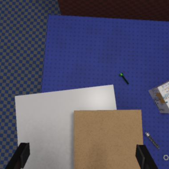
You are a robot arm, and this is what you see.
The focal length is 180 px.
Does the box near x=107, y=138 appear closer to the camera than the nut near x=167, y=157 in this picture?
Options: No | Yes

Yes

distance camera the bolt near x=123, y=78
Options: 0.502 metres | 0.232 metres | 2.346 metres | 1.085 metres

0.502 metres

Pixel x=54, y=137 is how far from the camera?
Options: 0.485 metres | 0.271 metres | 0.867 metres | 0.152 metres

0.485 metres

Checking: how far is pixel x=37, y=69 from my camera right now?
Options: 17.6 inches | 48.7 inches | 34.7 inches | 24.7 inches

48.7 inches

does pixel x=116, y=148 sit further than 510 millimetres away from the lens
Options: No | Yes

No

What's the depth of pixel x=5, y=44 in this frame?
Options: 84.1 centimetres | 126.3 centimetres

126.3 centimetres

